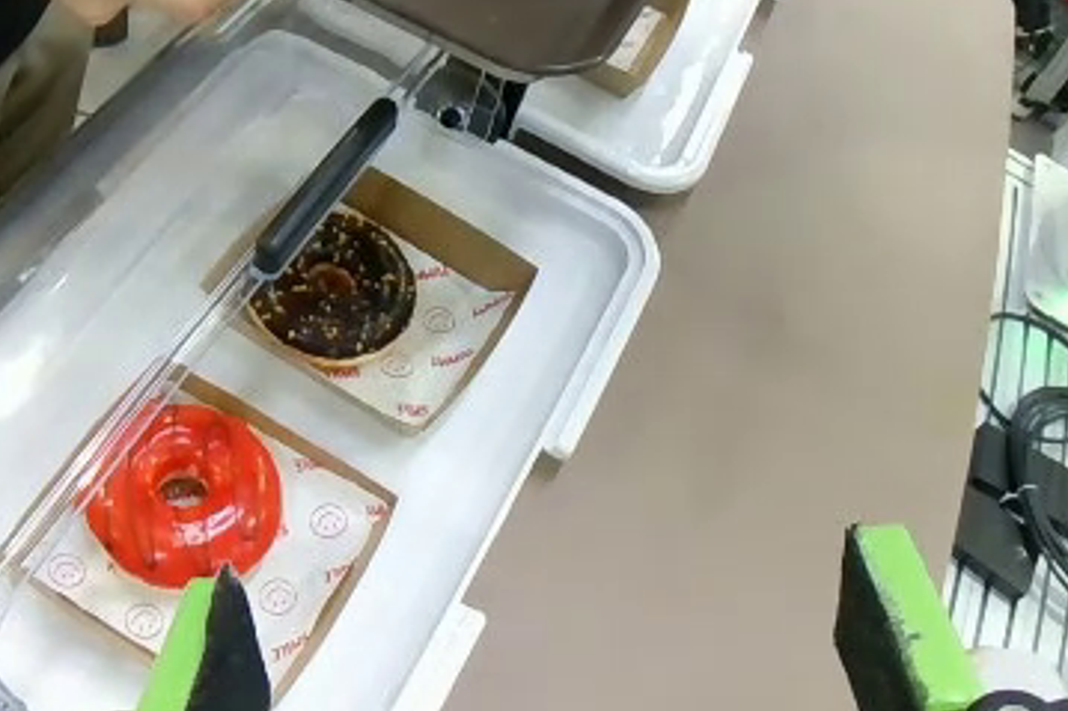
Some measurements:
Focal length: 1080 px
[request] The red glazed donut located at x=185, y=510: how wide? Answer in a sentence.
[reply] In reality, the red glazed donut located at x=185, y=510 is 80 millimeters wide.
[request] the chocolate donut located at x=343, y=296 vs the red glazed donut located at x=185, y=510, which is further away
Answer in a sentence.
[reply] Of the chocolate donut located at x=343, y=296 and the red glazed donut located at x=185, y=510, the camera is farther from the chocolate donut.
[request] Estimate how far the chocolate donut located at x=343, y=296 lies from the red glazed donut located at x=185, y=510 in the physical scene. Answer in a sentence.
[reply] The estimated distance from the chocolate donut located at x=343, y=296 to the red glazed donut located at x=185, y=510 is 150 millimeters.
